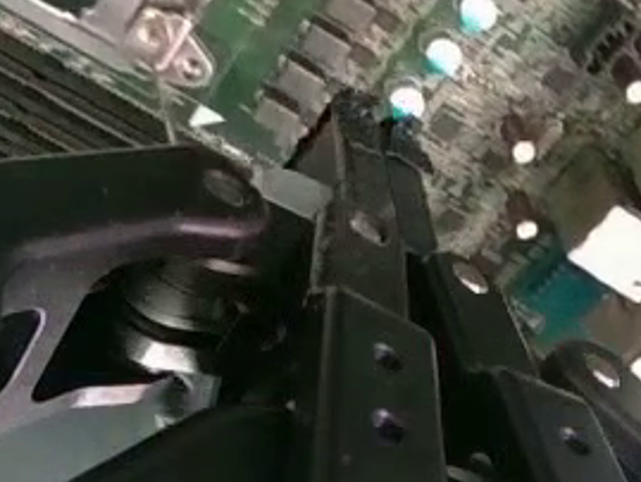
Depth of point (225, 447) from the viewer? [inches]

3.2

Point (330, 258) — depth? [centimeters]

11.0

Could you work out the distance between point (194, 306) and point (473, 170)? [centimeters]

13.8

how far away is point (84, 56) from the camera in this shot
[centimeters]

21.9

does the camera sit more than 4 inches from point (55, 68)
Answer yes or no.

yes

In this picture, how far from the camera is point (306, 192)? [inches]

5.1

